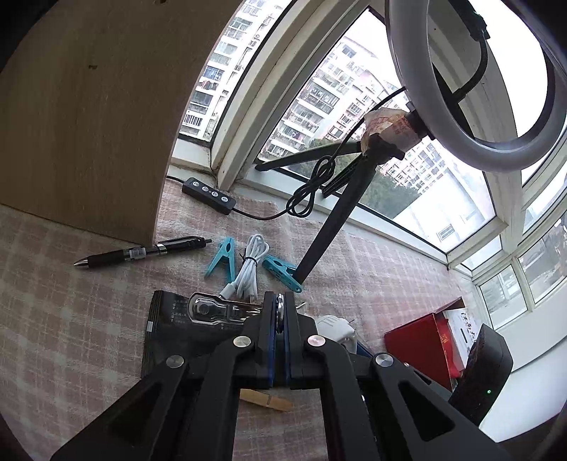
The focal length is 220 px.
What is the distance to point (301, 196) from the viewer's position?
233 millimetres

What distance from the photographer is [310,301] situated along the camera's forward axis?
25.4cm

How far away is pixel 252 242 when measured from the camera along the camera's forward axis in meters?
0.231

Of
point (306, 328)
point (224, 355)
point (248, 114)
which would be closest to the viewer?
point (224, 355)

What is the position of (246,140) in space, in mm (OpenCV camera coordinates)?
(-38, -113, 226)

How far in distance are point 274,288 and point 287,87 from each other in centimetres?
21.6

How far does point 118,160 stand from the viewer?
0.122m

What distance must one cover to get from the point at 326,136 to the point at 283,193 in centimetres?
11.5

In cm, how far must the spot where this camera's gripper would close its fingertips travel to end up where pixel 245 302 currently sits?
8.0

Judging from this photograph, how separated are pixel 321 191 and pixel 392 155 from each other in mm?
201

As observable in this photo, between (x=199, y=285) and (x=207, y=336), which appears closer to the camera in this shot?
(x=207, y=336)

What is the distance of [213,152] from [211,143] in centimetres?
1.8

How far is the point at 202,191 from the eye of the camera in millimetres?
245

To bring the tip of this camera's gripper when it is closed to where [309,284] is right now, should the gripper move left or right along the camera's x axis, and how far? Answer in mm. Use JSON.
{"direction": "right", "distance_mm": 37}

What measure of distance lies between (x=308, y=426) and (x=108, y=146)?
11.85 inches

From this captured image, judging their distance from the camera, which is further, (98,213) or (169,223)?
(169,223)

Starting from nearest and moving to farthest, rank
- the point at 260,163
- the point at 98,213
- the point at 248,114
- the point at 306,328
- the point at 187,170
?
the point at 306,328
the point at 98,213
the point at 248,114
the point at 187,170
the point at 260,163

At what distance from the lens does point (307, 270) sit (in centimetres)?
24.1

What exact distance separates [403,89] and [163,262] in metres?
0.264

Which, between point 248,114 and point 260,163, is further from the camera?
point 260,163

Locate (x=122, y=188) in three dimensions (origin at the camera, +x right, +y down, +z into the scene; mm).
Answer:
(-126, -42, 138)

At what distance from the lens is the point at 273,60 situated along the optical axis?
165 millimetres

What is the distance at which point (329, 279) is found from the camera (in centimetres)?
29.0

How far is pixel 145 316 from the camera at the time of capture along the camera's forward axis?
150mm

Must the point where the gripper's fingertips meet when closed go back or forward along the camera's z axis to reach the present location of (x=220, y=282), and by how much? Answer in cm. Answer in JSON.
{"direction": "forward", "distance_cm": 7.8}

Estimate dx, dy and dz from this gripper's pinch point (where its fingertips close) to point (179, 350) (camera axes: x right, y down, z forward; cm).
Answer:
(-8.0, 5.3, 1.4)

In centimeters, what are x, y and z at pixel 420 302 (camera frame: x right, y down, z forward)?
(32.3, 14.2, 41.3)
